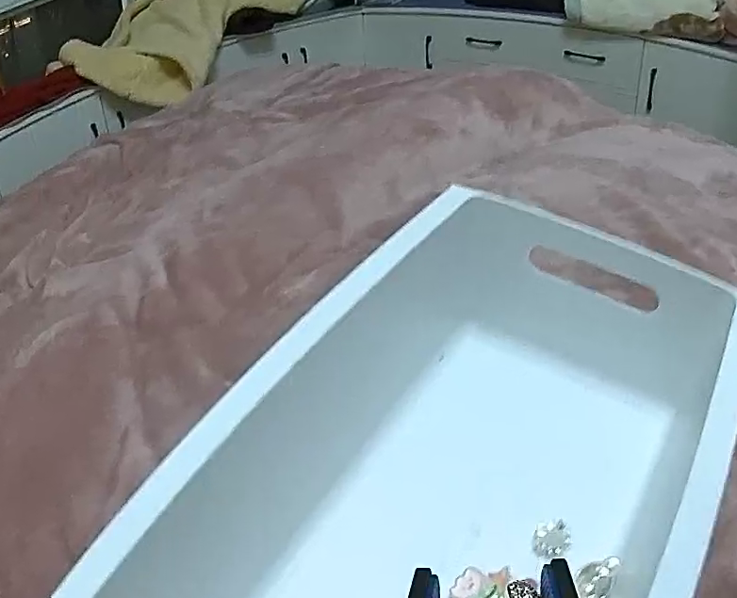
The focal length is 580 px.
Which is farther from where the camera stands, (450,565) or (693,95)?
(693,95)

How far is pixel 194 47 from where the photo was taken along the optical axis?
1.577 meters

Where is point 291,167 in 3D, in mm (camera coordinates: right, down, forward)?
(-77, -130, 554)

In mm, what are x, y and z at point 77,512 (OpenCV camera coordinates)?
(-175, 110, 291)

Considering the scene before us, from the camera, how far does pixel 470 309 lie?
0.372 meters

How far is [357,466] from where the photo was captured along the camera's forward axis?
30.3 centimetres

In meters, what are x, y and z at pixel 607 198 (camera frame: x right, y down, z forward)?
(0.227, -0.107, 0.531)

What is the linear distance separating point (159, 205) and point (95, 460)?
1.367 feet

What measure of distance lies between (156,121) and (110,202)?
15.19 inches

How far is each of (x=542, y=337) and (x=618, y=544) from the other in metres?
0.143

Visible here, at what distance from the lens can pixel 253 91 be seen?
3.315 feet

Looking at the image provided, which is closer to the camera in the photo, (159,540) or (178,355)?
(159,540)

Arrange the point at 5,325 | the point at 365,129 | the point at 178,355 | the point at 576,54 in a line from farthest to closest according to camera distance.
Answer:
1. the point at 576,54
2. the point at 365,129
3. the point at 5,325
4. the point at 178,355

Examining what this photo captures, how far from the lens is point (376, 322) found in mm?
282

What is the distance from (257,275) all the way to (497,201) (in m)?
0.202

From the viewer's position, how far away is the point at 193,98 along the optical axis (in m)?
1.107

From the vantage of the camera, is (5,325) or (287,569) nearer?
(287,569)

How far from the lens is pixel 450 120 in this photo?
64.5 centimetres

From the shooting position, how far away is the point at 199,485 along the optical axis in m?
0.198

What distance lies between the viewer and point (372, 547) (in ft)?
0.875

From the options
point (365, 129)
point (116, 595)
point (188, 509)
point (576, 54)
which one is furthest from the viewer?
point (576, 54)

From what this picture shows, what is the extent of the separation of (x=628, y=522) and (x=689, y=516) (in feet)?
0.356

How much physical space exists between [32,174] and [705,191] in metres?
1.515
